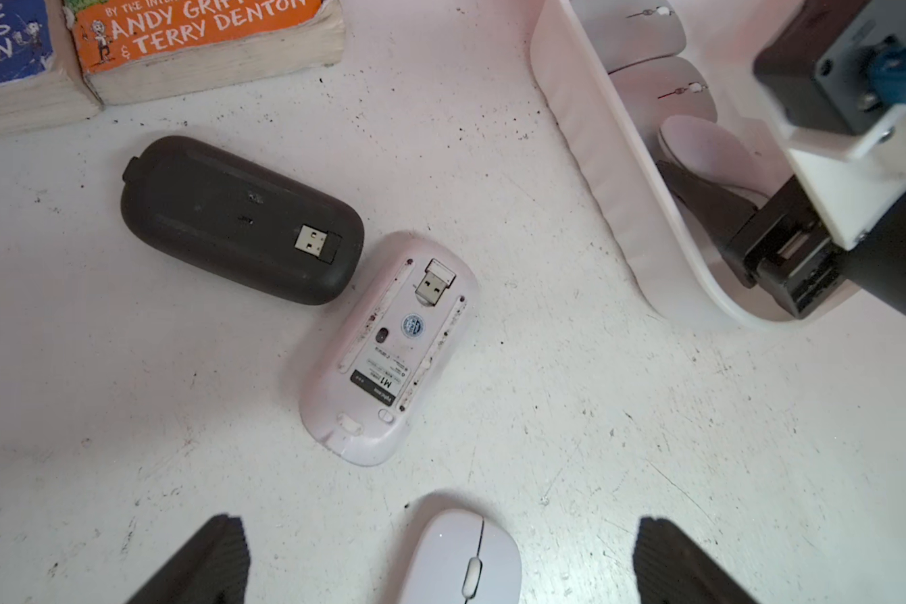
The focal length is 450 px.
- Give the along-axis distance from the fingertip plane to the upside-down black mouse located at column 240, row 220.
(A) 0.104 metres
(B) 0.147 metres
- B
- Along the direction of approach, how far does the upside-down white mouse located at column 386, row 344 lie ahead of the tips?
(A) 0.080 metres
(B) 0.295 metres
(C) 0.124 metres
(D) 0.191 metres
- C
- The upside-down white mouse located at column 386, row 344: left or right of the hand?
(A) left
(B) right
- A
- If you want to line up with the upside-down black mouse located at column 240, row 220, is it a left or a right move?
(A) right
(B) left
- B
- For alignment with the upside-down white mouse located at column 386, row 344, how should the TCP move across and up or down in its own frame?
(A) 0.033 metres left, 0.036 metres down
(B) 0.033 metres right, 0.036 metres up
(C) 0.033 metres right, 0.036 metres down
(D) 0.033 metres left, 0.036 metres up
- A
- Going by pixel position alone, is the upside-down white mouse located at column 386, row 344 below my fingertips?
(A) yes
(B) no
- B
